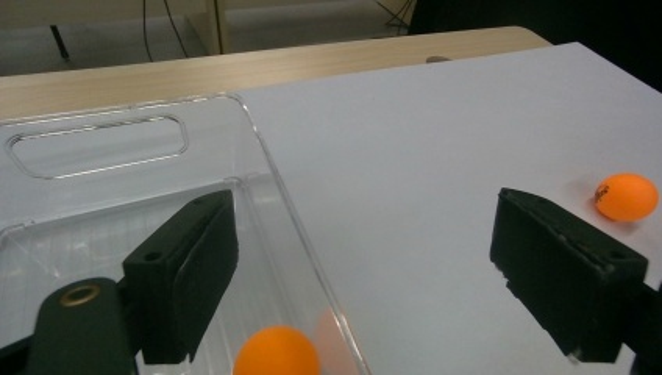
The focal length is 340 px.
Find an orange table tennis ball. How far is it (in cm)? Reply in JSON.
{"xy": [626, 192], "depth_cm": 26.8}
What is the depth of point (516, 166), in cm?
31.9
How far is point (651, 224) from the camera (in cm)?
29.5
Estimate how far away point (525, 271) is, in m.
0.082
